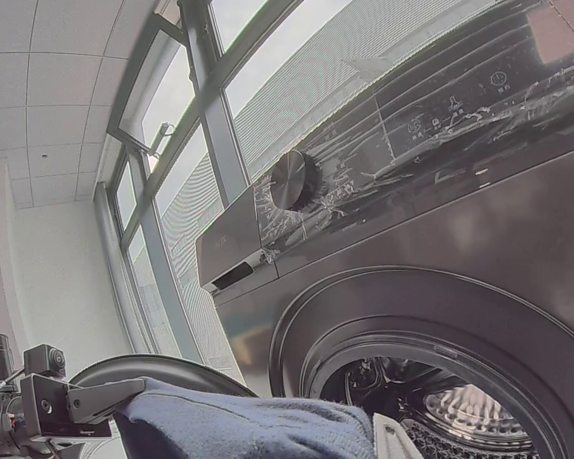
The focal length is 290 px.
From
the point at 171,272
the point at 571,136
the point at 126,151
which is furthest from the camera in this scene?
the point at 126,151

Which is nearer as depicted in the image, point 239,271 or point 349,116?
point 349,116

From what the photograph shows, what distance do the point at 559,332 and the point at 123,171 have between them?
4125mm

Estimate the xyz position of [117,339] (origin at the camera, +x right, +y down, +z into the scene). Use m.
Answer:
(-2.098, 1.248, 3.271)

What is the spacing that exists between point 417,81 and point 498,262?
14.4cm

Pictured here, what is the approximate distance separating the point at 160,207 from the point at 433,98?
2.923 meters

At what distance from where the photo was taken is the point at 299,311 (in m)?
0.331

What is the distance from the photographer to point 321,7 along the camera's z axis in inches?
47.62

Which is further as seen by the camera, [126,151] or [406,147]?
[126,151]

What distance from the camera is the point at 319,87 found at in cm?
126.7

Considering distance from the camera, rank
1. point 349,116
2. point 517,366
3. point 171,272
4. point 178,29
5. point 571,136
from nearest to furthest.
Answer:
point 571,136, point 517,366, point 349,116, point 178,29, point 171,272

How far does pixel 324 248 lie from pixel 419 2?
3.766ft

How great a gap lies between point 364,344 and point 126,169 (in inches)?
151.69

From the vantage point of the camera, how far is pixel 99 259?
11.757 ft

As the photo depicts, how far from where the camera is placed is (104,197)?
3.914 metres

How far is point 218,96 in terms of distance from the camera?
5.861 feet

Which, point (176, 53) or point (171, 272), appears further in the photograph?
point (171, 272)

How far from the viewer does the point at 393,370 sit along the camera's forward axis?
58.6 centimetres

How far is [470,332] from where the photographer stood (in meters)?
0.187

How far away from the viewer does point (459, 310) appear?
0.630ft

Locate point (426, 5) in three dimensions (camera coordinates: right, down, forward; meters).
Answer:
(0.458, -0.849, 0.865)

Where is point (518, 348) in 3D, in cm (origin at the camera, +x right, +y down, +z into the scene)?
(16.5, 8.5, 15.7)

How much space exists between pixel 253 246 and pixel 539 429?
344mm
